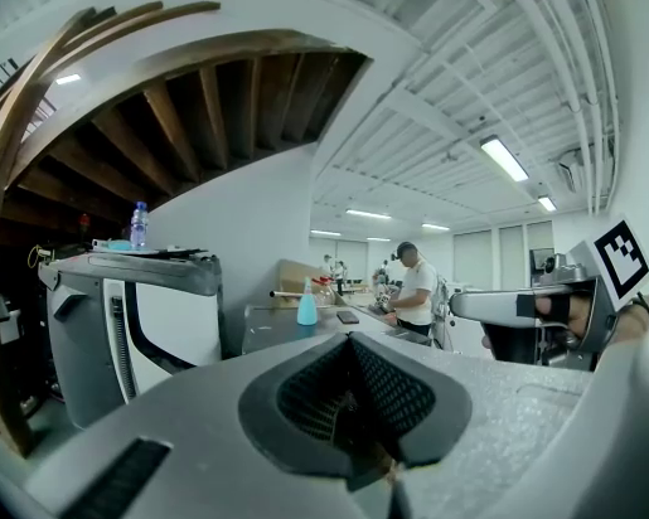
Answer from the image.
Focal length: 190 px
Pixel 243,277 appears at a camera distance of 72.3 in.
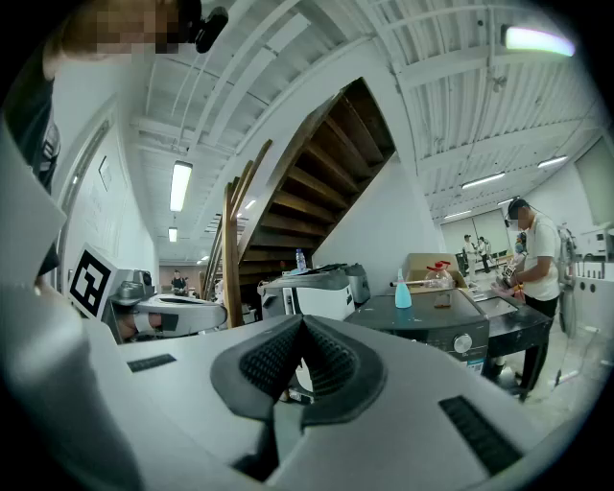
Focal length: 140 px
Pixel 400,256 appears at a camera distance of 65.6 in.
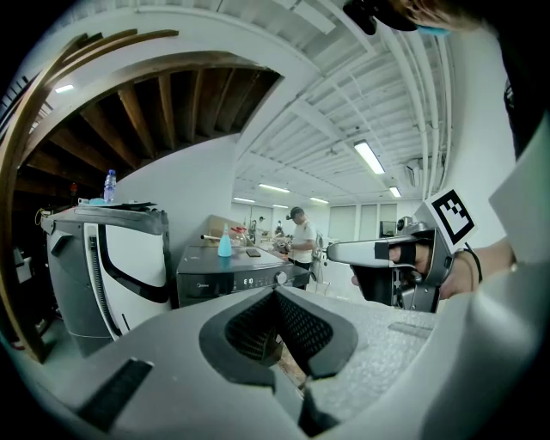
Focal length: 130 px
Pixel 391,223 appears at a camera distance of 169.1 in.
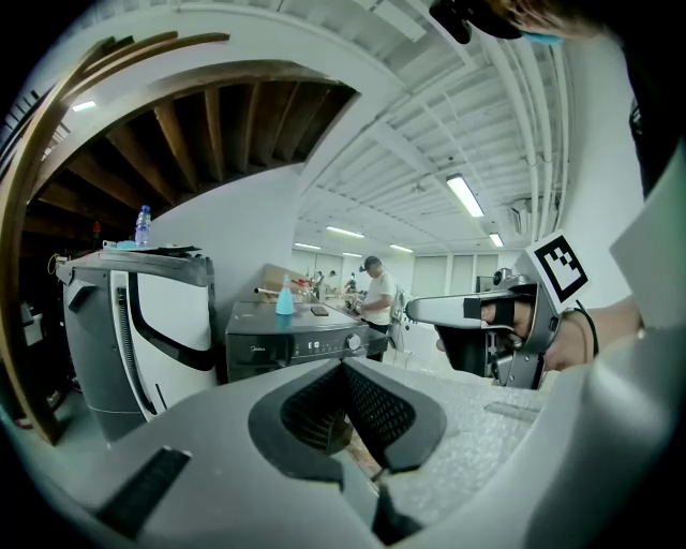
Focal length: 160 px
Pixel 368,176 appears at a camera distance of 89.6 in.
